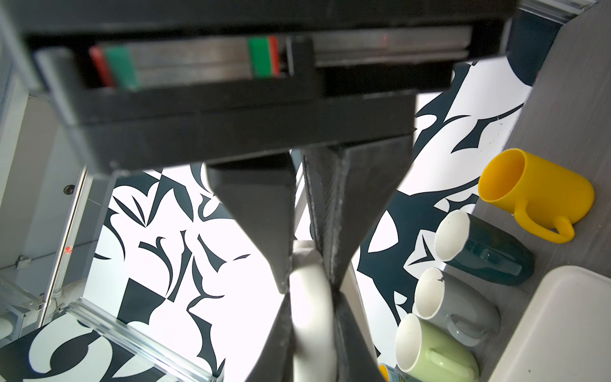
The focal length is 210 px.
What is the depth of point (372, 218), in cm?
6.8
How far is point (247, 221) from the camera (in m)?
0.062
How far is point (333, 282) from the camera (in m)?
0.086
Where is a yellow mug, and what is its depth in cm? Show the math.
Position in the image: (531, 187)
Endpoints: (519, 224), (550, 162)
Size in pixels = √((550 - 519)² + (224 - 162)²) = 69 px
Actual size ≈ 9.0 cm
Distance = focal length × actual size / size in pixels = 210 × 9.0 / 69 = 27.4 cm
